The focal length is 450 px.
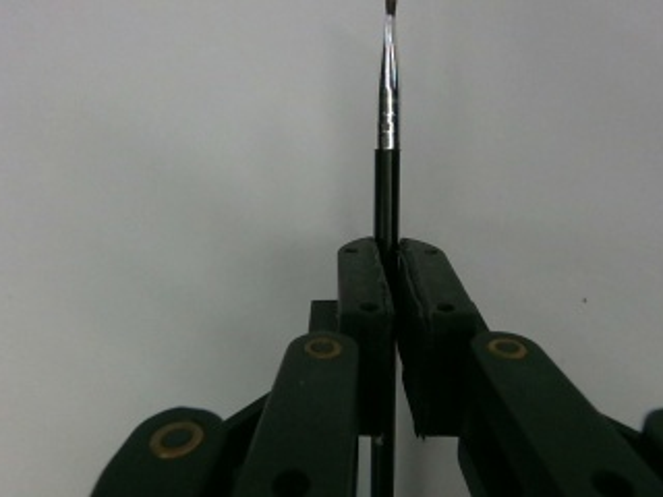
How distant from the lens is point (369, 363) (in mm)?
75

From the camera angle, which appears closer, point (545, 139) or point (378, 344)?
point (378, 344)

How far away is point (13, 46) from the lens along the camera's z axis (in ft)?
0.444

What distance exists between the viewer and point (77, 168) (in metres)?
0.133

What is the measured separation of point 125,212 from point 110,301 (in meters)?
0.026

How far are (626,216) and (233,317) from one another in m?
0.114

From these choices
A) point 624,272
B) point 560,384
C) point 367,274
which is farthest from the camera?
point 624,272

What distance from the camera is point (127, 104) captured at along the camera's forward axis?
13.2 centimetres

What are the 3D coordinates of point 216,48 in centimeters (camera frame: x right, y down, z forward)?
(-3.3, -5.8, 13.1)

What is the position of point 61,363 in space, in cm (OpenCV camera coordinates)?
(-7.9, 3.4, 13.3)

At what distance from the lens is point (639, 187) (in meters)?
0.121

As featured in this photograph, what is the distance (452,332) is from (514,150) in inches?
2.89

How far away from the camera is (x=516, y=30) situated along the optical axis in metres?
0.124

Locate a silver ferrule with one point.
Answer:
(386, 125)

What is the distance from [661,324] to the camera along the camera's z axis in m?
0.120

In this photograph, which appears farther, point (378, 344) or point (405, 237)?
point (405, 237)

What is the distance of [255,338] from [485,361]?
78 millimetres

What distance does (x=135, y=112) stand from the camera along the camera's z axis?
13.2 cm
